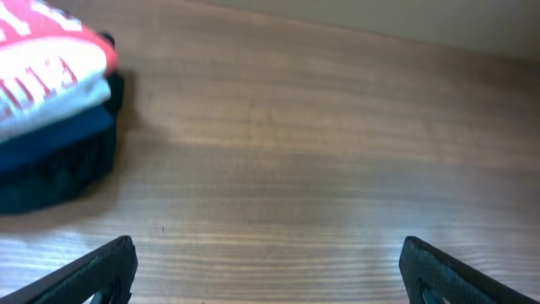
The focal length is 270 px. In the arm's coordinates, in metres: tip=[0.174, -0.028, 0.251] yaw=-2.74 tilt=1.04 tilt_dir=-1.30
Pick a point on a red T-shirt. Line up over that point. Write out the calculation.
Red T-shirt: at (46, 46)
Spot straight below the gripper: (218, 302)
Offset right in the picture ≈ -0.188 m
Offset up in the picture ≈ 0.195 m
Picture right, in the arm's axes = (cos(yaw), sin(yaw)) = (cos(-2.74), sin(-2.74)) = (-0.920, -0.391)
Picture up, in the arm's axes = (-sin(yaw), cos(yaw)) = (0.391, -0.920)
Move = offset right · picture right + offset up · picture up = -0.188 · (-0.920, -0.391) + 0.195 · (0.391, -0.920) = (0.249, -0.106) m
Target = tip + move = (0.174, -0.028) + (0.249, -0.106) = (0.423, -0.134) m
Length of the move = √(0.249² + (-0.106)²) = 0.271 m
Already lined up (within 0.02 m)? 0.271 ≥ 0.02, so no
